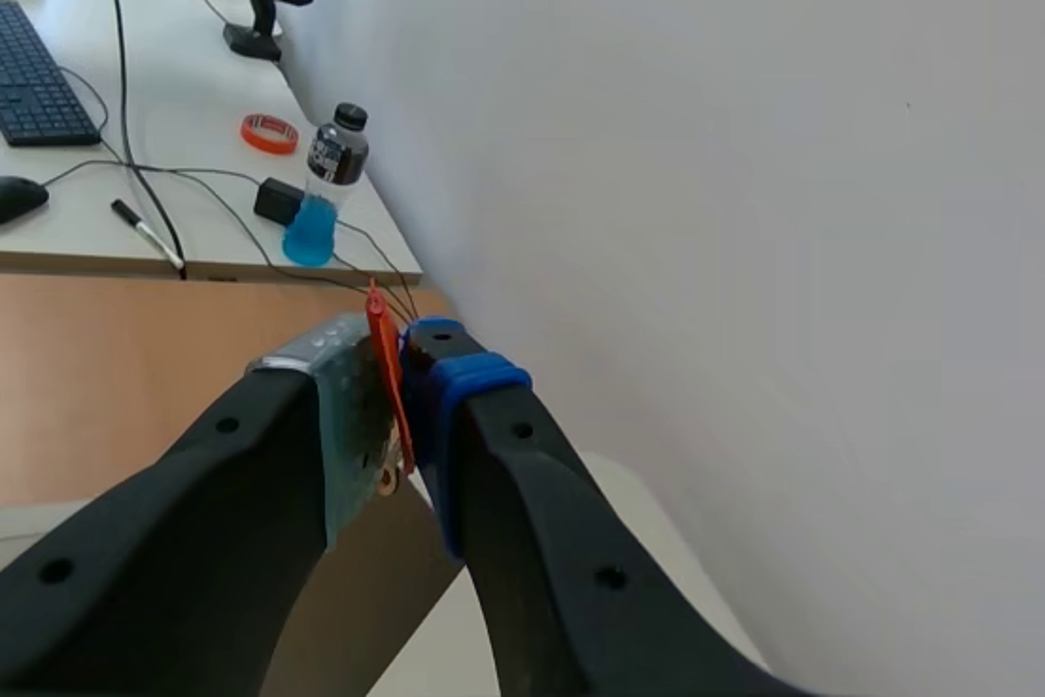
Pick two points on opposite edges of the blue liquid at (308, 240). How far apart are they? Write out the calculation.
Physical size: about 9.2 cm
Edges: (306, 265), (313, 198)
Size in pixels = sqrt((313 - 306)^2 + (265 - 198)^2) = 67 px
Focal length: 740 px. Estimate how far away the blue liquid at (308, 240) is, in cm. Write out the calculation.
Depth = focal length * physical size / size in pixels = 740 * 9.2 / 67 = 101.6 cm
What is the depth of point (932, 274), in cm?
54.0
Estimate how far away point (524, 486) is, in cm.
7.8
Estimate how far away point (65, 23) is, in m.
1.25
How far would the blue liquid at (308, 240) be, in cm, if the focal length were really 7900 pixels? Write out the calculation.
Depth = focal length * physical size / size in pixels = 7900 * 9.2 / 67 = 1084.8 cm
